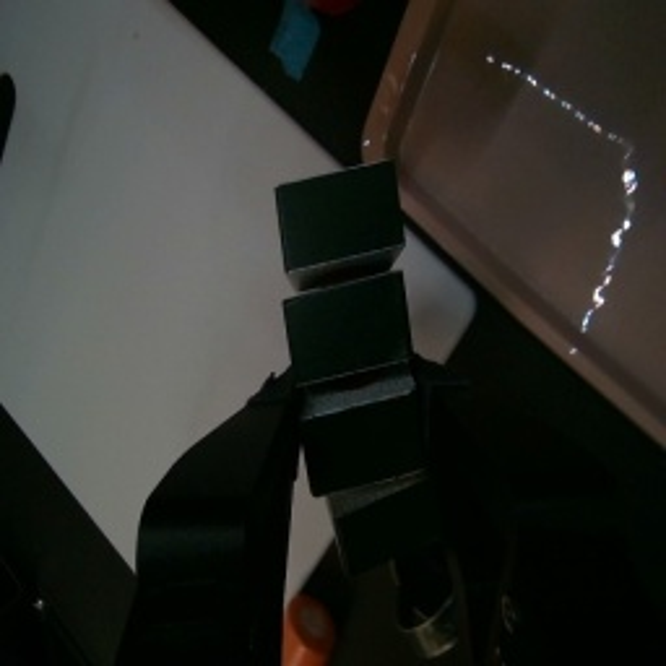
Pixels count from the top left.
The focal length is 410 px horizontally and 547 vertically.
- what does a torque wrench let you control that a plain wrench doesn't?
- It lets you tighten a fastener to a set torque.
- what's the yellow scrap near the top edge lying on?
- Scrap is blue, on a dark surface
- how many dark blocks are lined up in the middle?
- There are four dark blocks in the line.
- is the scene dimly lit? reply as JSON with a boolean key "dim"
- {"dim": true}
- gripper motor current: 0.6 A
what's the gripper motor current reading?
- The gripper motor current is 0.6 A.
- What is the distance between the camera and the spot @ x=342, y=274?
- 0.121 m
